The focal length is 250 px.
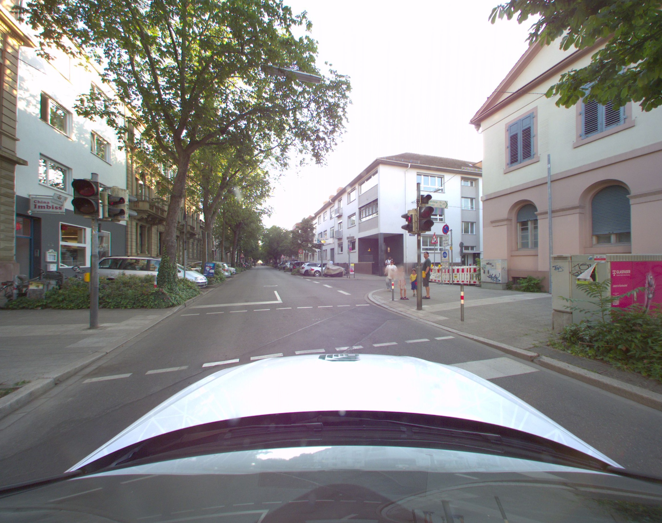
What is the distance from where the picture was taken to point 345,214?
32546 mm

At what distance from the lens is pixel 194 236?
1411 inches

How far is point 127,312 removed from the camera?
7206 millimetres

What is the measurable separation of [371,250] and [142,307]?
77.1ft

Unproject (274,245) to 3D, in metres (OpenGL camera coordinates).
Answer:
(-15.61, 3.75, -62.97)

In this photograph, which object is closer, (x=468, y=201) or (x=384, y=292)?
(x=384, y=292)

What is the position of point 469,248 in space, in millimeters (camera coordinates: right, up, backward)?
(15075, 1240, -27879)

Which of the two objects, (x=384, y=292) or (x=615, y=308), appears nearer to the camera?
(x=615, y=308)

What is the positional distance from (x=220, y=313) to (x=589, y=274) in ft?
28.1

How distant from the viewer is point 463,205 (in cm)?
2661

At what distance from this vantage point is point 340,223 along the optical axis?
35.4 meters

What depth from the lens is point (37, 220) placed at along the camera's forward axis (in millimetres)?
10859

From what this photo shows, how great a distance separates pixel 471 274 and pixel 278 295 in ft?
35.5

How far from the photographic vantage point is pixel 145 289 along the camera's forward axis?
26.3 ft

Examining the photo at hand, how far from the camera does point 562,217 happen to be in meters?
9.40

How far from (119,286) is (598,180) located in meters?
16.1

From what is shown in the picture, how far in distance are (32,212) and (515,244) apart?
69.1 feet

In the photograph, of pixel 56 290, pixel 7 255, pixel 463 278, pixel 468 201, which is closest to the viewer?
pixel 56 290

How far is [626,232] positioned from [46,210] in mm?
21928

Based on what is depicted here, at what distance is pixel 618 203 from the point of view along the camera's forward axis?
27.1 ft

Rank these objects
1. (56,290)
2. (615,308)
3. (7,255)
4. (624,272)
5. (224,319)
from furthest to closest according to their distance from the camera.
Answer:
(7,255) > (56,290) > (224,319) > (624,272) > (615,308)

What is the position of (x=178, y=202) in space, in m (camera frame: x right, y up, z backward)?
(-5.90, 2.12, -9.33)
